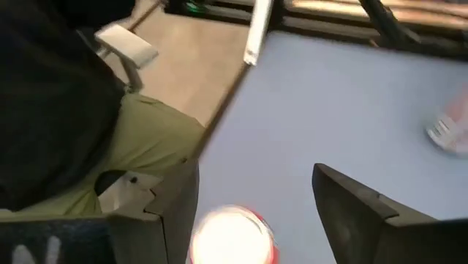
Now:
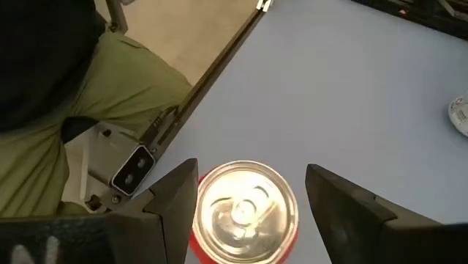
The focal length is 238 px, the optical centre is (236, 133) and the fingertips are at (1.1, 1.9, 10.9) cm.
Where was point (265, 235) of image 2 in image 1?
out of view
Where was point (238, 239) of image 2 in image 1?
out of view
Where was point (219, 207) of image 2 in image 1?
[213, 251]
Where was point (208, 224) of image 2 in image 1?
[203, 260]
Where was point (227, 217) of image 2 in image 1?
[219, 258]
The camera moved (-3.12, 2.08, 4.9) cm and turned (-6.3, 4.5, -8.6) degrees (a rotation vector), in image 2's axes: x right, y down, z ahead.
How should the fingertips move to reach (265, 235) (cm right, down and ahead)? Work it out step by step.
Match in image 1: out of view, so can't triangulate
Depth ≈ 11.9 cm
Right of the camera = (x − centre x) × depth ÷ focal length = (265 − 236) × 11.9 ÷ 238 = 1.5 cm
Down from the camera = (y − centre y) × depth ÷ focal length = (235 − 133) × 11.9 ÷ 238 = 5.1 cm
From the fingertips = (right, down, depth) − fingertips = (1.5, 5.1, 11.9) − (1.1, 1.9, 10.9) = (0.4, 3.2, 1.0) cm
Would closing now pinch that exact spot? no
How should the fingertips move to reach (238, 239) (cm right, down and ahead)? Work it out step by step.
Match in image 1: out of view, so can't triangulate
Depth ≈ 11.8 cm
Right of the camera = (x − centre x) × depth ÷ focal length = (238 − 236) × 11.8 ÷ 238 = 0.1 cm
Down from the camera = (y − centre y) × depth ÷ focal length = (239 − 133) × 11.8 ÷ 238 = 5.3 cm
From the fingertips = (right, down, depth) − fingertips = (0.1, 5.3, 11.8) − (1.1, 1.9, 10.9) = (-1.0, 3.4, 0.9) cm
Would closing now pinch that exact spot? no
